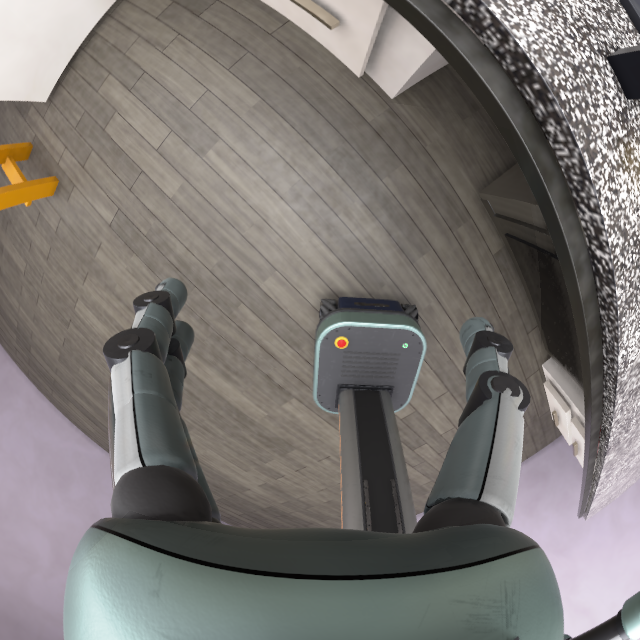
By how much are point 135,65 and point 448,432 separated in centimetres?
264.5

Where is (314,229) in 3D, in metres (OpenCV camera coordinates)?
(-0.021, -0.351, 1.056)

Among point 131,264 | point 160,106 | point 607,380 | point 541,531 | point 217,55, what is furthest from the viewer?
point 541,531

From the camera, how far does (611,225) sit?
0.161m

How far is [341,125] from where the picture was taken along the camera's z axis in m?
0.859

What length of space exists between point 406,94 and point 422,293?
83.2cm

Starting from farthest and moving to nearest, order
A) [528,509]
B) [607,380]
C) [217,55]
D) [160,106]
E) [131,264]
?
[528,509] > [131,264] > [160,106] > [217,55] > [607,380]

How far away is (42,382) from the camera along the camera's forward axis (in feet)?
5.350

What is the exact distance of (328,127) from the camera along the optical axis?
2.837ft

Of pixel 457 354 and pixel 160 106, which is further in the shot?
pixel 457 354

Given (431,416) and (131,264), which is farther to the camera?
(431,416)

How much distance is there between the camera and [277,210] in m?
1.022

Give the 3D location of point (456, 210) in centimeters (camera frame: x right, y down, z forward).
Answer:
(55.1, -44.2, 98.8)

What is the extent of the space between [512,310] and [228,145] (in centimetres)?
148.3

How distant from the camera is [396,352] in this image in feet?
3.328

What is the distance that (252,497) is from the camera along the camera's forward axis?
210.3 cm

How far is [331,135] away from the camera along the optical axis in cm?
88.0

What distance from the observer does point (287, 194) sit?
39.06 inches

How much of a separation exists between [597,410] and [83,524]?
320.5 centimetres

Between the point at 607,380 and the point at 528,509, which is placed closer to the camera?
the point at 607,380

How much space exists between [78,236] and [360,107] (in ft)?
4.835

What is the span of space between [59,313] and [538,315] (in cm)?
271.9

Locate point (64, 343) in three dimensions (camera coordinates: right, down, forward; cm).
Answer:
(-178.0, 16.4, 138.9)
